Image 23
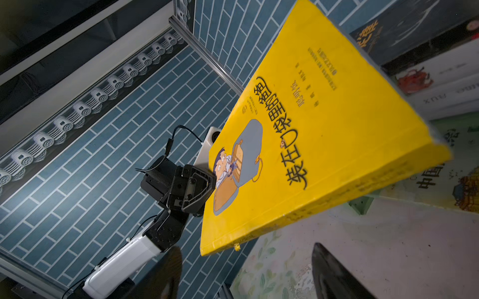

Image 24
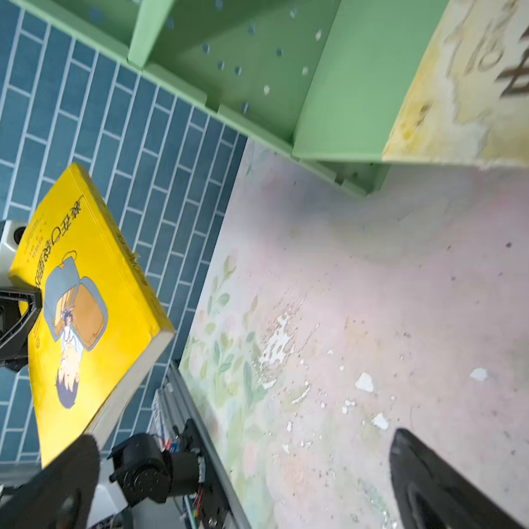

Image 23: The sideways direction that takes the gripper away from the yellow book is left.
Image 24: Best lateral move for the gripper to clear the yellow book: right.
